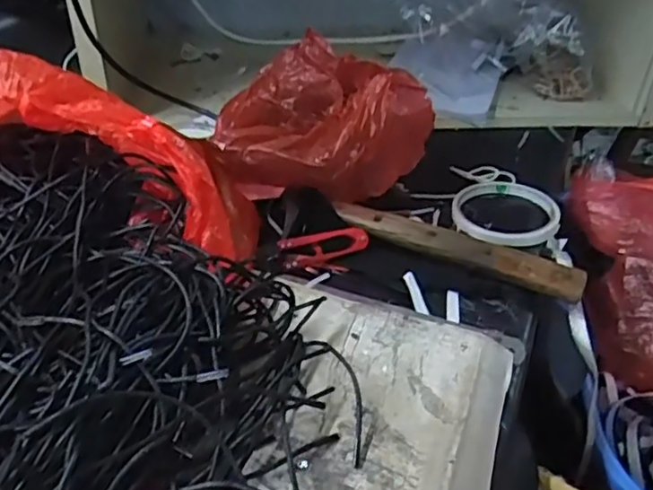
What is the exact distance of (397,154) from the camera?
49.5cm

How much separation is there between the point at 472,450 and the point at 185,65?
597mm

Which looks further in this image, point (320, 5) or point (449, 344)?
point (320, 5)

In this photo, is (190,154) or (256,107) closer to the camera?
(190,154)

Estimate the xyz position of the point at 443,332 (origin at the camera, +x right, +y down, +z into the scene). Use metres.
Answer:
(0.071, 0.053, 0.385)

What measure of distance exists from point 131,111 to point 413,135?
216mm

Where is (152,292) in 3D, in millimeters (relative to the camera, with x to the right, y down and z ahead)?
(-92, 25, 334)

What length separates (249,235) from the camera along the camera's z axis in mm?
452

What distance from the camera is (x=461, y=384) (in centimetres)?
35.3

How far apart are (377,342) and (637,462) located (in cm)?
28.3

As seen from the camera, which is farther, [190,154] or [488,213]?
[488,213]

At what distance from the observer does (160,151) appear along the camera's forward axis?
384 millimetres

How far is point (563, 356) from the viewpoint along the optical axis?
0.45m

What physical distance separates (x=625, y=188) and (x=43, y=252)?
0.54 metres

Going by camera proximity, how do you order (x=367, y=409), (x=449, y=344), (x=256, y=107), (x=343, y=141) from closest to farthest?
(x=367, y=409) < (x=449, y=344) < (x=343, y=141) < (x=256, y=107)

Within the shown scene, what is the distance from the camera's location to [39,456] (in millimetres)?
254

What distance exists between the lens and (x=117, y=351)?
0.950ft

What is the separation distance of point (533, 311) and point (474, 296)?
0.04 meters

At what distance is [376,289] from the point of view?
45.3cm

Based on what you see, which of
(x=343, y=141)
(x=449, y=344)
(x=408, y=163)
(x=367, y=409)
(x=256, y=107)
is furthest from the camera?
(x=256, y=107)

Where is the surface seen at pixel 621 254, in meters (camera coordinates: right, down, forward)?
(0.289, 0.009, 0.619)

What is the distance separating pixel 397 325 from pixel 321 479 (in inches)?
4.59

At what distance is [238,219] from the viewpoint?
0.45 metres
